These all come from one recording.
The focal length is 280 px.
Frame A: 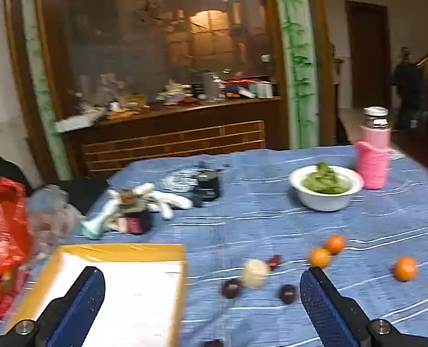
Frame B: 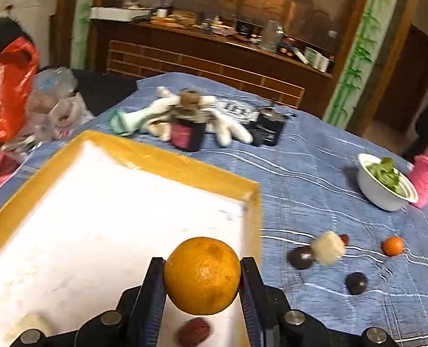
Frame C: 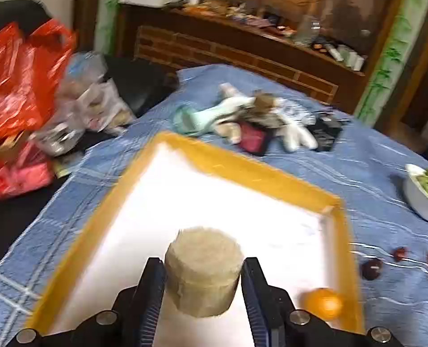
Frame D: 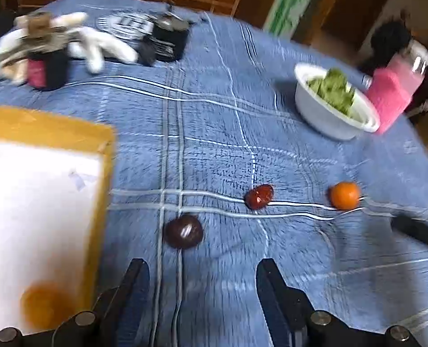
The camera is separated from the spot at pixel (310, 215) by 0.26 m.
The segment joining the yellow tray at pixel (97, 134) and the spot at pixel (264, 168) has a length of 0.17 m.
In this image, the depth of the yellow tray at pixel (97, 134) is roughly 0.20 m.
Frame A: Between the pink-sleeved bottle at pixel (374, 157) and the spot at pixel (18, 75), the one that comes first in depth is the pink-sleeved bottle at pixel (374, 157).
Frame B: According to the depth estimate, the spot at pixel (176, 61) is 1.19 m from the camera.
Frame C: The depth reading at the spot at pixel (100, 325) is 0.07 m.
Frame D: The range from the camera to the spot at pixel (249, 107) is 0.34 m.
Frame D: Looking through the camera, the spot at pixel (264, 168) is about 0.28 m away.
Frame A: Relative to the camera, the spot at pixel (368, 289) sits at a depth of 0.32 m.
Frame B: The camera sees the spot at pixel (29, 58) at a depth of 0.57 m.
